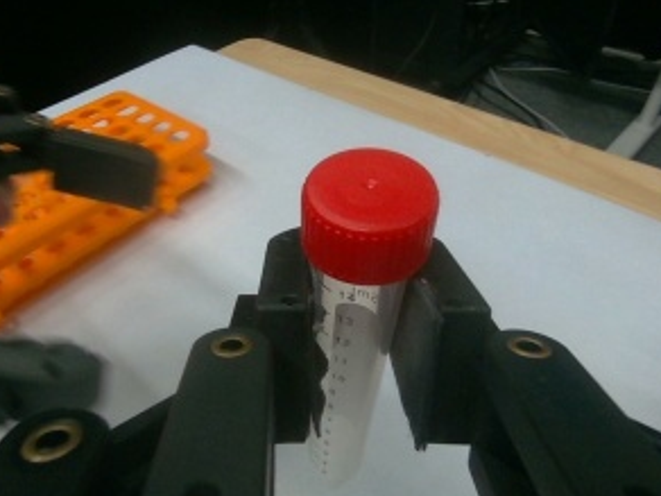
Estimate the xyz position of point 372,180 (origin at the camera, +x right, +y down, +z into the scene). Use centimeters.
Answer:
(0.6, -1.1, 7.8)

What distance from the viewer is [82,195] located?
185 mm

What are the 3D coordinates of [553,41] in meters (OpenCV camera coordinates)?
(0.787, -0.731, 1.775)

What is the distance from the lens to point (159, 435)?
6.3 centimetres

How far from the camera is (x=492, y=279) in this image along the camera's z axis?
0.318m

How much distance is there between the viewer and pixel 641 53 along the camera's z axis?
183.4 centimetres

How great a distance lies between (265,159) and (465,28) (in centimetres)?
143.4

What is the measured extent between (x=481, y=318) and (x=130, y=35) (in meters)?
1.220

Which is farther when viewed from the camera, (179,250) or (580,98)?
(580,98)

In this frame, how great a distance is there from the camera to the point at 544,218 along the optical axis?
35.8 cm

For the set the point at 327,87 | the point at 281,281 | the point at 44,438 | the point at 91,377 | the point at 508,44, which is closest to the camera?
the point at 44,438

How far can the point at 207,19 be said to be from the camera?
51.34 inches

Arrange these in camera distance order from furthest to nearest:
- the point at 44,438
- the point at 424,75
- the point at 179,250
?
the point at 424,75 → the point at 179,250 → the point at 44,438

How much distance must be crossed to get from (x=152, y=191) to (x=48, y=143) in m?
0.040

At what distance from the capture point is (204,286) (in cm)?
31.8

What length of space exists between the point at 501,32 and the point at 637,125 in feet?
1.985

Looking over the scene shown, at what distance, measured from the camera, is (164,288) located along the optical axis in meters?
0.318

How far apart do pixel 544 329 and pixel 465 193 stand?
0.128 m

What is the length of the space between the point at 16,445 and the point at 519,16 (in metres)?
2.160

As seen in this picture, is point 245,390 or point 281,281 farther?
point 281,281

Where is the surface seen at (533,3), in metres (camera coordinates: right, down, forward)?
(0.754, -0.914, 1.864)

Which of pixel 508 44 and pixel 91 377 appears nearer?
pixel 91 377

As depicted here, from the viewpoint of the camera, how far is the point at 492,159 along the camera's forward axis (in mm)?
412
